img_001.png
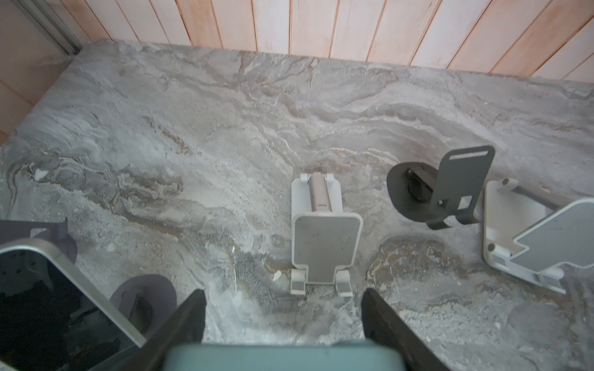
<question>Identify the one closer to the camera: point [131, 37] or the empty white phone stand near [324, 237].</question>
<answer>The empty white phone stand near [324, 237]</answer>
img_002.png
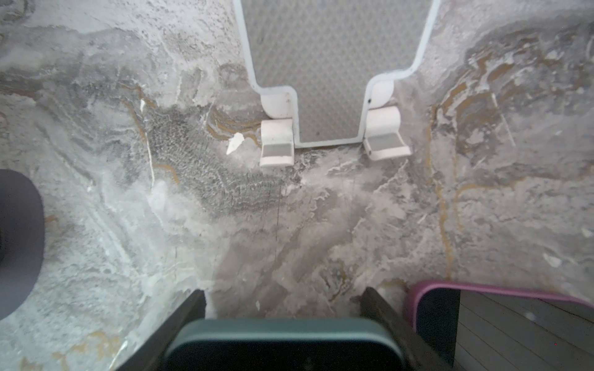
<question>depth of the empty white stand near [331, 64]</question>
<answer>0.078 meters</answer>
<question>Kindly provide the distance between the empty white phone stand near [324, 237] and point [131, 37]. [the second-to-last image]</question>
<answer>0.547 meters</answer>
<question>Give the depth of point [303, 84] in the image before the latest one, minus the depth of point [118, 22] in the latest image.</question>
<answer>0.240 meters</answer>
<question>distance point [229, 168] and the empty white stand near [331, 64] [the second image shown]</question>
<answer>0.068 meters</answer>
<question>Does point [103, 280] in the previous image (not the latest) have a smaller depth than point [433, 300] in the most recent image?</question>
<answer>No</answer>
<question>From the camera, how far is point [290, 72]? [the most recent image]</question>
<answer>0.080 meters</answer>
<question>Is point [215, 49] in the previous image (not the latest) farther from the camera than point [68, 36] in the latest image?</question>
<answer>Yes</answer>
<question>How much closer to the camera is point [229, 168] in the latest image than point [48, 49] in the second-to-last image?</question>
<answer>0.325 meters</answer>
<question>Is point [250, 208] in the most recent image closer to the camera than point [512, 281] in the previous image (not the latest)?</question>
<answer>Yes</answer>
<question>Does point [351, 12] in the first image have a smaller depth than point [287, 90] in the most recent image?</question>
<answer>No</answer>
